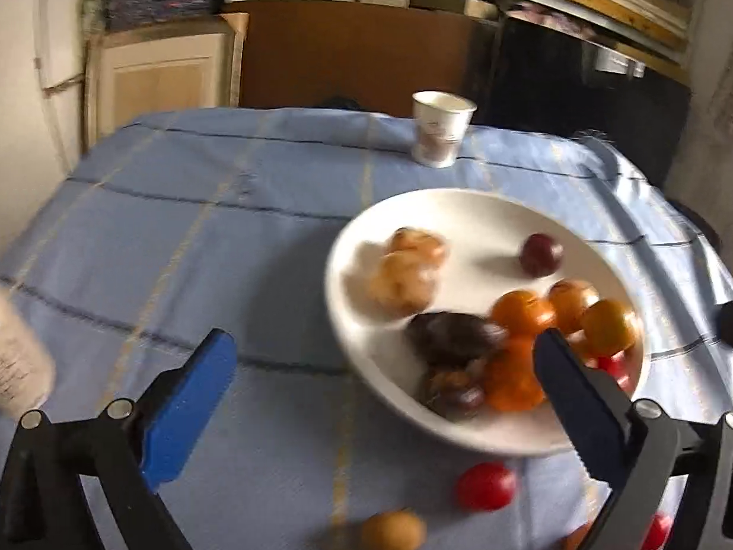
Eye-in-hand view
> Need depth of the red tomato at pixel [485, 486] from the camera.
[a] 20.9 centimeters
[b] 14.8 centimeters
[b]
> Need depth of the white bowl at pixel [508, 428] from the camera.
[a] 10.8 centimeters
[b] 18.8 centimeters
[b]
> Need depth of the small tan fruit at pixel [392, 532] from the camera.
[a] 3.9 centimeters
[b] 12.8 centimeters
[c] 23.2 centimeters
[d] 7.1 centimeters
[b]
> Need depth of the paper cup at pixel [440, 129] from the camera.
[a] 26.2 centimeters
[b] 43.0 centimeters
[b]
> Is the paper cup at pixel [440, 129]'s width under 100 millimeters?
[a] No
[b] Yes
[b]
